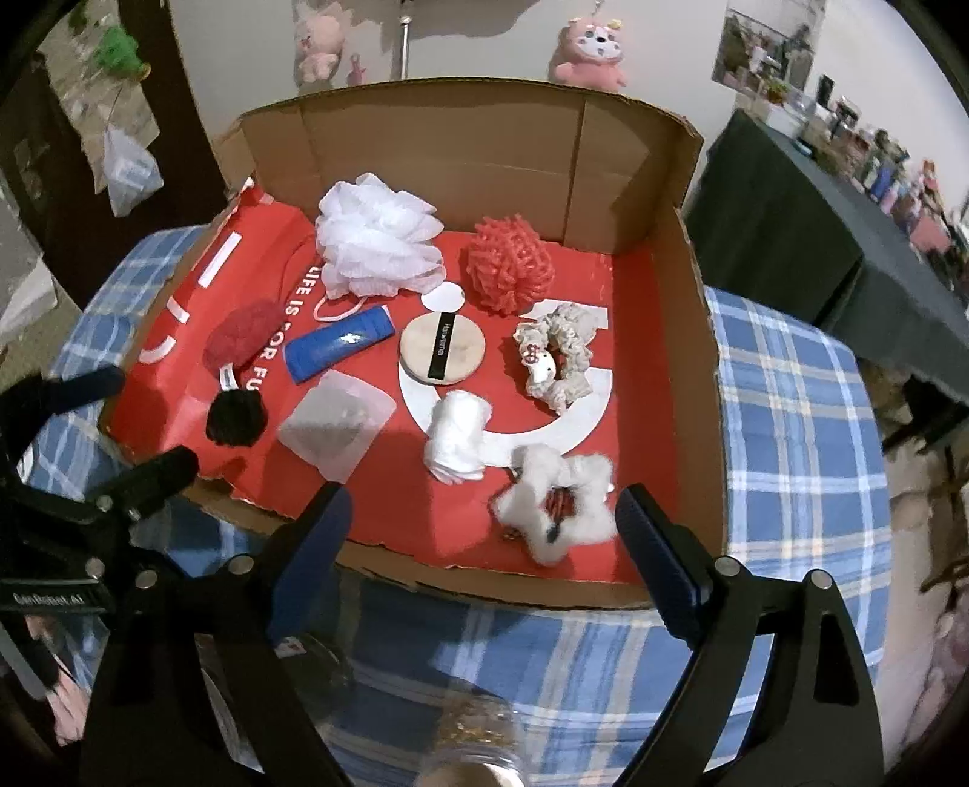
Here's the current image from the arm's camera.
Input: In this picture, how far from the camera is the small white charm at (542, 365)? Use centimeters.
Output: About 20 cm.
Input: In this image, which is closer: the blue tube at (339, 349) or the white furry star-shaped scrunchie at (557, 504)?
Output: The white furry star-shaped scrunchie.
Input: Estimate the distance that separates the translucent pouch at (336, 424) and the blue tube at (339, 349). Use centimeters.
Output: About 5 cm.
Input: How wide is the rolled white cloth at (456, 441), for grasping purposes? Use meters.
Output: About 0.03 m.
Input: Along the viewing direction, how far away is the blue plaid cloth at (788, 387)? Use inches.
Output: About 9 in.
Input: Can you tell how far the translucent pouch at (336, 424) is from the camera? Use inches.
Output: About 8 in.
